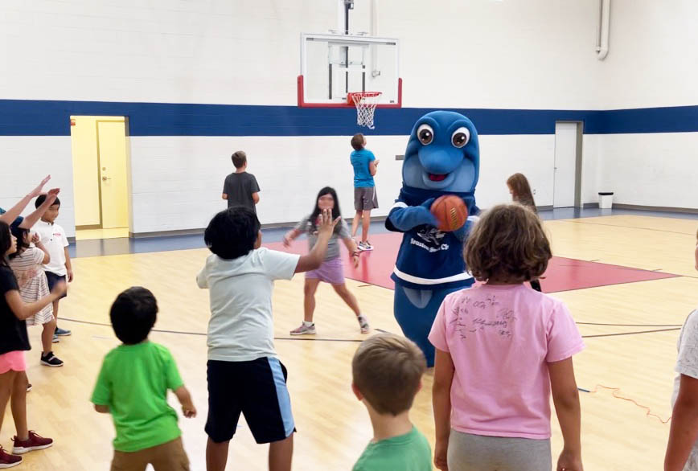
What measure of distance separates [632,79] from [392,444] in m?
18.4

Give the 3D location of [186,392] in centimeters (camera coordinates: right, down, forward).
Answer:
(-65, 63, 290)

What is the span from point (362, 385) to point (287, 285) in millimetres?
7284

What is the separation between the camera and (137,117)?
13359 mm

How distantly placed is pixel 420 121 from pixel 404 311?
4.81ft

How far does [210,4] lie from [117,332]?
39.6 ft

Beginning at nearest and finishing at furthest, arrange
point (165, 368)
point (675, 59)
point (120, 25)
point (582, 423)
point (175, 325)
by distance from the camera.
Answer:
point (165, 368) → point (582, 423) → point (175, 325) → point (120, 25) → point (675, 59)

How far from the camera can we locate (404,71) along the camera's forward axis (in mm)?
16094

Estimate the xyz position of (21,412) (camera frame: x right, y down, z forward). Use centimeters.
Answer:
(-182, 99, 405)

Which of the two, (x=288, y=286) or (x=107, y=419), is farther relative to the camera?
(x=288, y=286)

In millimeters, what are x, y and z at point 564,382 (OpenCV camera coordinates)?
(673, 460, 2268)

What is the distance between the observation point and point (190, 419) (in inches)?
183

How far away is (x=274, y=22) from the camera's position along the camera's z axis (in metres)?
14.5

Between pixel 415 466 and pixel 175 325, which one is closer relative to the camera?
pixel 415 466

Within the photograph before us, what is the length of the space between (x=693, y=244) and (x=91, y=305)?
32.5 ft

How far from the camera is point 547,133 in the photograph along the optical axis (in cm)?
1847

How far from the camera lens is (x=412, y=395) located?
199 cm

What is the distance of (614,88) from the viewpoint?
18875 millimetres

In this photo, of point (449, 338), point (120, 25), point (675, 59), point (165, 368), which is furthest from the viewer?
point (675, 59)

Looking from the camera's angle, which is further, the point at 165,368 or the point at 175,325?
the point at 175,325

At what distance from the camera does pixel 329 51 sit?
13.6 metres

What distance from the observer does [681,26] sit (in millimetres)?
17203

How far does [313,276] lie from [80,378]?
2.14m
